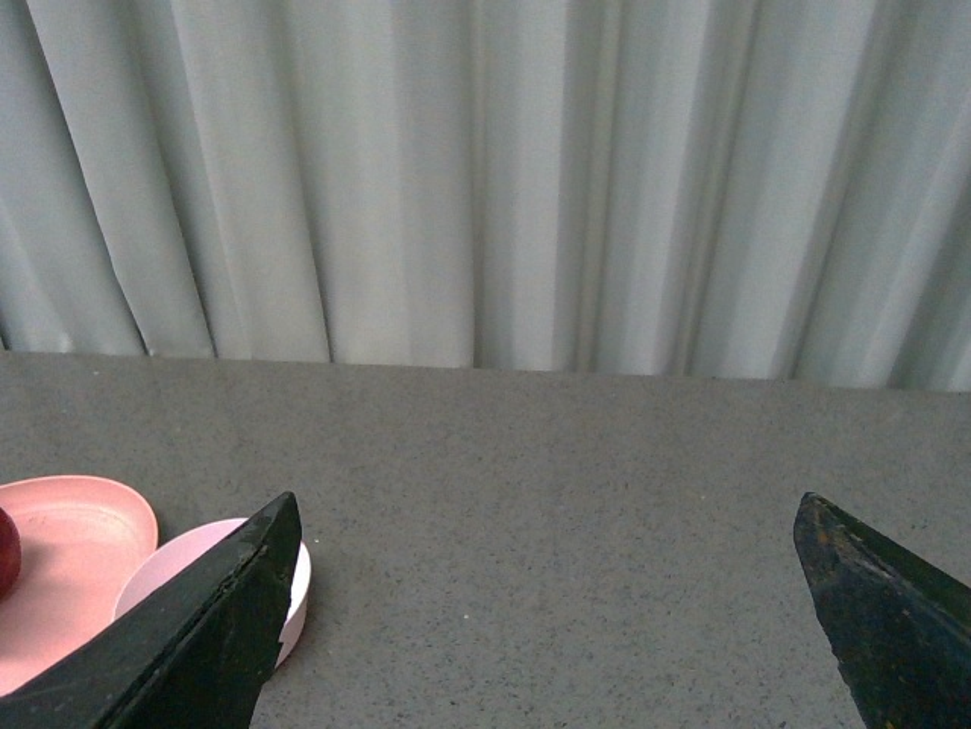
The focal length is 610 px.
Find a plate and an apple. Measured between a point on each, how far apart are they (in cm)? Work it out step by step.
Plate: at (88, 530), depth ≈ 49.0 cm
Apple: at (8, 530), depth ≈ 43.2 cm
Offset in the image plane ≈ 2.5 cm
Depth offset = 49.0 - 43.2 = 5.8 cm
Total distance = √(offset in the image plane² + depth offset²) = √(2.5² + 5.8²) = 6.3 cm
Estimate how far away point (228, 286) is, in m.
0.687
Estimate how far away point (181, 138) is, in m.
0.610
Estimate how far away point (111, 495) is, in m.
0.498
